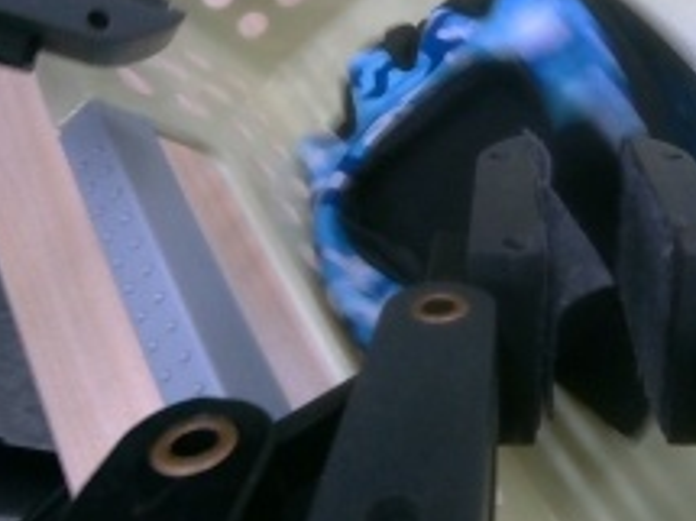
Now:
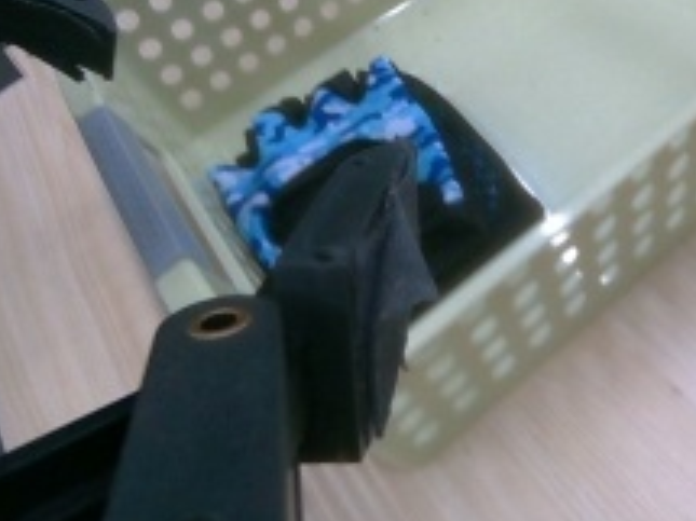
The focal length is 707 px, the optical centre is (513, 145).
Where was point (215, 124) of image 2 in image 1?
[291, 53]
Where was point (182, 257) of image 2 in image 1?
hidden
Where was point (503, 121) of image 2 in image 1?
out of view
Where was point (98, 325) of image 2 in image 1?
hidden
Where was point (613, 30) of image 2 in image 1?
out of view
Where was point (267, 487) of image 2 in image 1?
on the gripper
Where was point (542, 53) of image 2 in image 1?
out of view
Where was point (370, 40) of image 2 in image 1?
out of view
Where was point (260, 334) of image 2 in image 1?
on the gripper
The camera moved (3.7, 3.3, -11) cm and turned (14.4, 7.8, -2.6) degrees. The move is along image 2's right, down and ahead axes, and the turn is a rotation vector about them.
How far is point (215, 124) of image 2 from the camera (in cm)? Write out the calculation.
Match in image 1: (291, 53)
Lens distortion: small
Without the rotation = (291, 53) rotated by (-14.4, -7.8, 2.6) degrees = (181, 219)
Shift in y = 219 − 124 = 95 px
Pixels from centre = 219 − 145 = 74 px
Depth = (focal length × move down − pixels from centre × move ahead) / shift = (707 × 3.3 − 74 × (-11)) / 95 = (2333.1 − (-814)) / 95 = 3147.1 / 95 = 33.1 cm
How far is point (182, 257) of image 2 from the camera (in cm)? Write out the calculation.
Match in image 1: hidden, so can't triangulate
Estimated depth ≈ 18.9 cm
